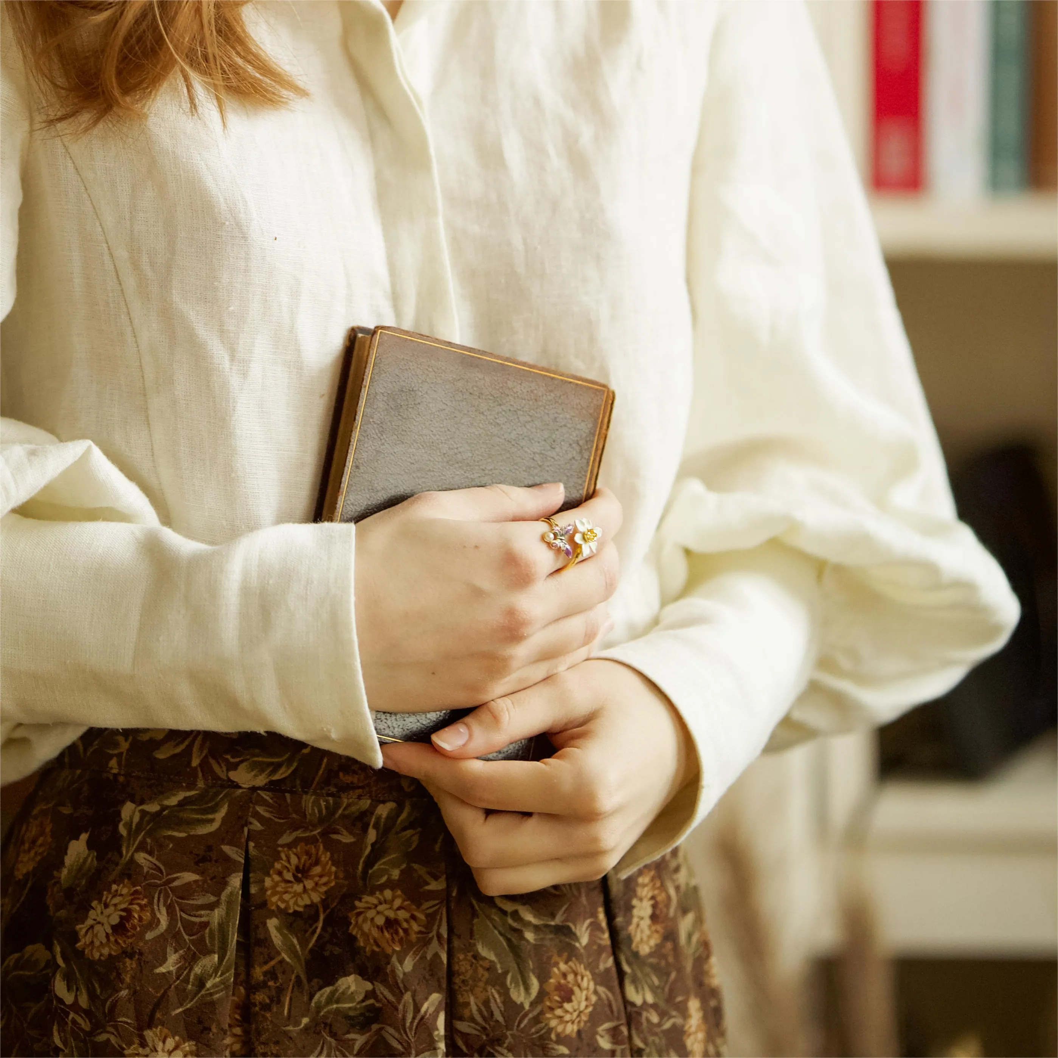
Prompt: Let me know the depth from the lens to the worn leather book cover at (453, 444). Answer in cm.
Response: 58.1cm

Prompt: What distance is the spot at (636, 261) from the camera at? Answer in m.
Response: 0.624m

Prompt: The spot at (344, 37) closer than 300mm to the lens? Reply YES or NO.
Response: NO

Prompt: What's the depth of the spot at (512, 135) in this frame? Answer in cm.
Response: 61.3cm

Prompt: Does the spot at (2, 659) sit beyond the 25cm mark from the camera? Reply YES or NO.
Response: YES

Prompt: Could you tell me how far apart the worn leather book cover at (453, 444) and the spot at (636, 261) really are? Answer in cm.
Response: 12.2cm

